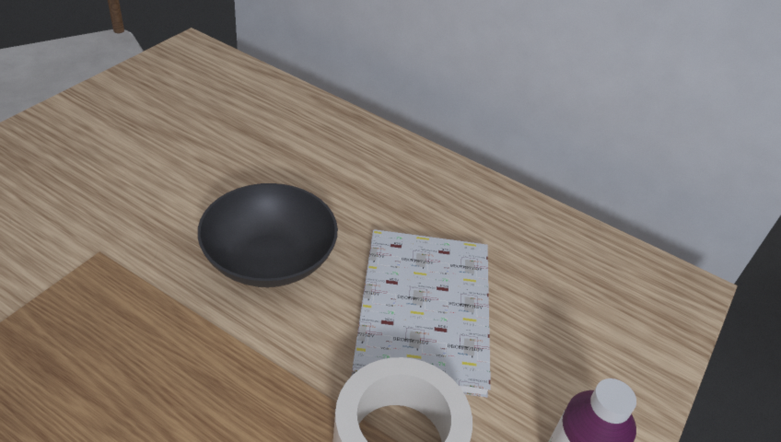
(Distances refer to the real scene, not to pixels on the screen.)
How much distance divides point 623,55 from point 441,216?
0.933ft

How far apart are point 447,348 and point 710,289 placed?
1.049 ft

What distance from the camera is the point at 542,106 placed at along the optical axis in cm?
90.7

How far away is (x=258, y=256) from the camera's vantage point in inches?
28.44

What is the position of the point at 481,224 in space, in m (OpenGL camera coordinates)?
(0.104, -0.004, -0.798)

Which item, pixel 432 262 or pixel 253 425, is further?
pixel 432 262

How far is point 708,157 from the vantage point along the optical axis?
82.0 cm

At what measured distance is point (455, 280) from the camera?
0.71 meters

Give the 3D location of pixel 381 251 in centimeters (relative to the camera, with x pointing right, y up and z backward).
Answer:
(-0.9, -3.3, -73.2)

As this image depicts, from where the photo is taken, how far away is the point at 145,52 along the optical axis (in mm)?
984

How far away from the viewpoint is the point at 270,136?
0.88 m

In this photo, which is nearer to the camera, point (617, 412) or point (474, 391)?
point (617, 412)

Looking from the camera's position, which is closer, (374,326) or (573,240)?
(374,326)

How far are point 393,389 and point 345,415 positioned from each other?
6.2 centimetres

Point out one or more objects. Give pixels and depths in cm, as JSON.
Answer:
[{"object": "bowl", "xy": [267, 234], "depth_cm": 74.7}]

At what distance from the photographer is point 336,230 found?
27.86 inches

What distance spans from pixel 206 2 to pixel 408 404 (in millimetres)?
2745

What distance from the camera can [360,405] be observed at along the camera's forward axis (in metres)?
0.57
